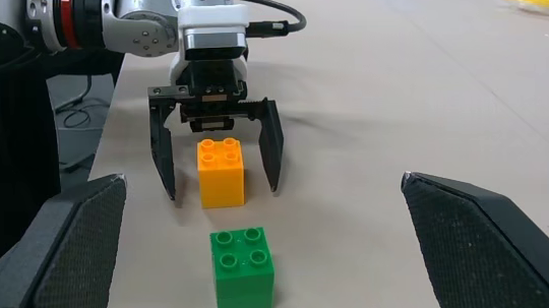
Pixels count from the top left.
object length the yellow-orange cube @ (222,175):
0.045 meters
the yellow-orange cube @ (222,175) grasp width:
0.029 meters
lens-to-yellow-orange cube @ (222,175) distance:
0.260 meters
